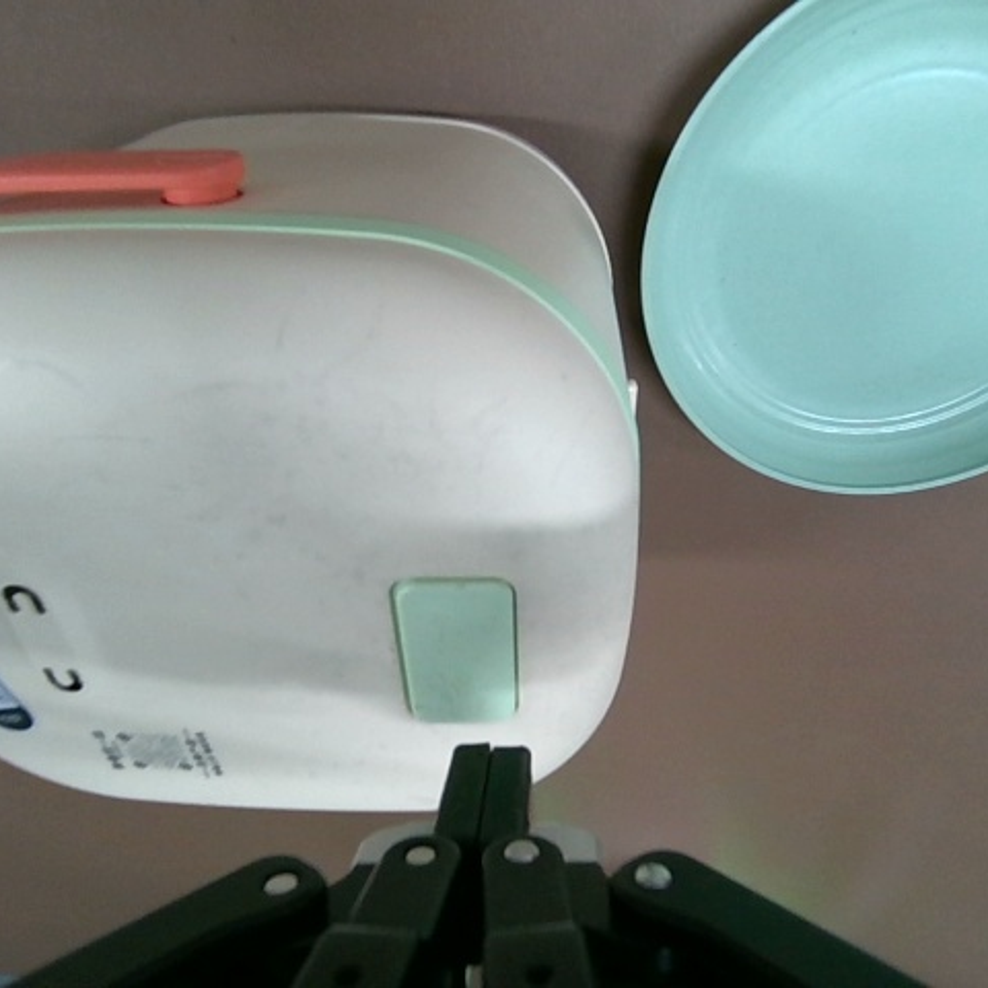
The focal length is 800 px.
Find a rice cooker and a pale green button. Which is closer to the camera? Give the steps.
Rice cooker: at (254, 453), depth: about 14.6 cm
Pale green button: at (455, 647), depth: about 17.1 cm
Depths: 14.6 < 17.1
Answer: rice cooker
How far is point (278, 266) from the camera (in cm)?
14.4
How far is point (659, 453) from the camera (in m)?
0.360
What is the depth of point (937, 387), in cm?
32.5
